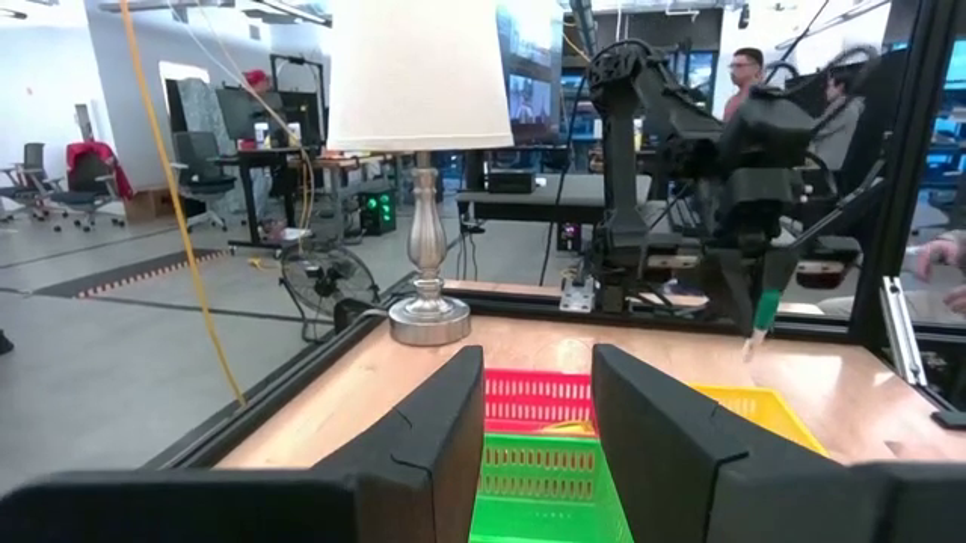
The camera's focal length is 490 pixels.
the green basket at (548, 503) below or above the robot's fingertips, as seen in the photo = Below.
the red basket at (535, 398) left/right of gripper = Right.
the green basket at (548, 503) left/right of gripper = Right.
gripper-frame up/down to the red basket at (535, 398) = Down: 24.0 centimeters.
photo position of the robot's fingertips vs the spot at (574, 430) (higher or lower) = Higher.
